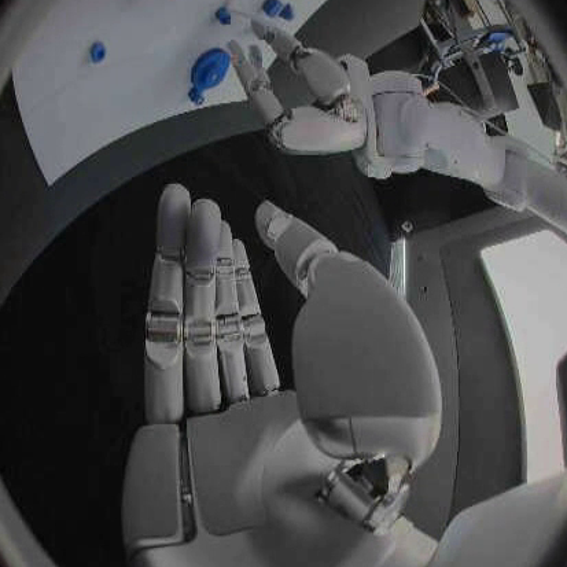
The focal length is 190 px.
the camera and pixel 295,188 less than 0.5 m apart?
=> No
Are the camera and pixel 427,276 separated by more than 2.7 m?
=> No
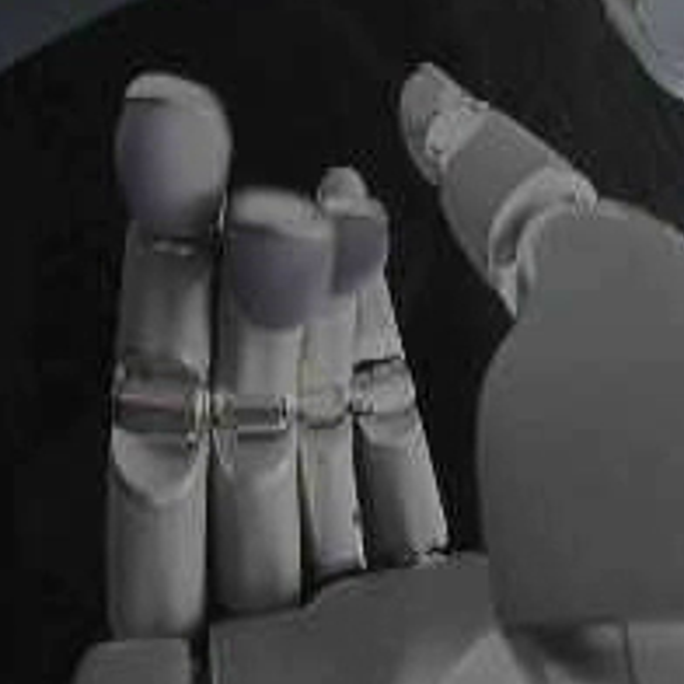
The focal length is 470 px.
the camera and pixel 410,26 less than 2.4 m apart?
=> Yes
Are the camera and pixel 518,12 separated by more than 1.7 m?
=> No
